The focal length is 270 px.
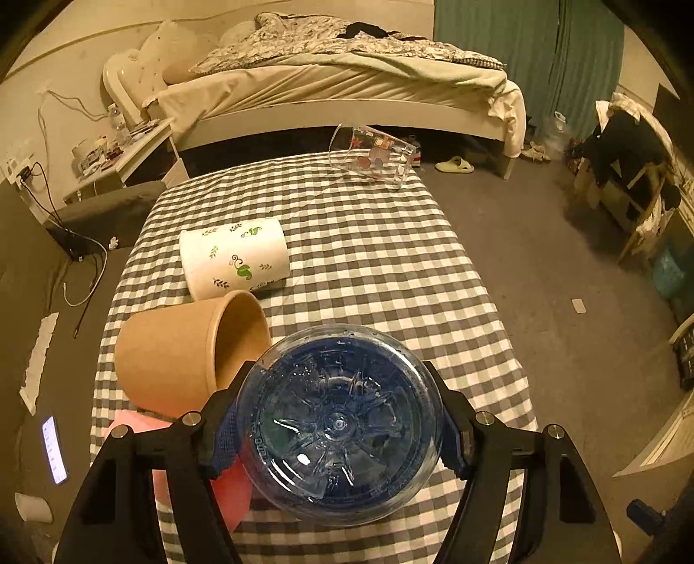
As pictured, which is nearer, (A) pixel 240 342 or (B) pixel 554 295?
(A) pixel 240 342

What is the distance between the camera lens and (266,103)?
94.8 centimetres

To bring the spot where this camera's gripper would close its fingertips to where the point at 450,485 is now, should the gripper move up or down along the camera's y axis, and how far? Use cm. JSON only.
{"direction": "down", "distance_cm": 9.5}

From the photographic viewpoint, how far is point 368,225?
273mm

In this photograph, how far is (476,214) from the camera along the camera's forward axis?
106.6 centimetres

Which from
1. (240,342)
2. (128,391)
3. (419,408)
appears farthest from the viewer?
(240,342)

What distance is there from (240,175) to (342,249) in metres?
0.213

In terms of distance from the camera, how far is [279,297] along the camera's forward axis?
227 millimetres

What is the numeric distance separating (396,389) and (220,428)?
6.0 centimetres

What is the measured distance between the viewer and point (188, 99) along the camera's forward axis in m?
0.862

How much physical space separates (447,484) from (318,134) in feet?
5.057

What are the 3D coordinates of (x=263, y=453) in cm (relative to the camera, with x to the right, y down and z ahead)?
(-2.5, 5.3, 7.7)

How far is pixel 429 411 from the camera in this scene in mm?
81

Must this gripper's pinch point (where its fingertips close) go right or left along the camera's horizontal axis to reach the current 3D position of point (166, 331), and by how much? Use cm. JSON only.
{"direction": "left", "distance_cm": 9.3}

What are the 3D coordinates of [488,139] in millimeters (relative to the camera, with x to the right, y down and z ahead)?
(961, -990, 1268)

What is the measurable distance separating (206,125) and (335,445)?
139.7 cm

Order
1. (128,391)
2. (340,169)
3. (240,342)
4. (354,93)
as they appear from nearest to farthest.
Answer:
1. (128,391)
2. (240,342)
3. (340,169)
4. (354,93)

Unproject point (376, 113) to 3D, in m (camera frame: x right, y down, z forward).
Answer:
(0.185, -0.843, 1.005)

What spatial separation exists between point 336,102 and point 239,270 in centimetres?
114.7

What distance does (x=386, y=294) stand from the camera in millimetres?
225

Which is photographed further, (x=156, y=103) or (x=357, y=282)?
(x=156, y=103)

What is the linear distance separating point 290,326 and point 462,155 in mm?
1607

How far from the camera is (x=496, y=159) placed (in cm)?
125.3

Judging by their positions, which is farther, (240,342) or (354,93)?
(354,93)

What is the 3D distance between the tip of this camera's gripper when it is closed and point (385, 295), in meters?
0.109

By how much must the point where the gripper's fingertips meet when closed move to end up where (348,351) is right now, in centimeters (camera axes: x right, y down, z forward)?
(0.4, -1.6, -4.1)

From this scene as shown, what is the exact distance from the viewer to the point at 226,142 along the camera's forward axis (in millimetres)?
1278
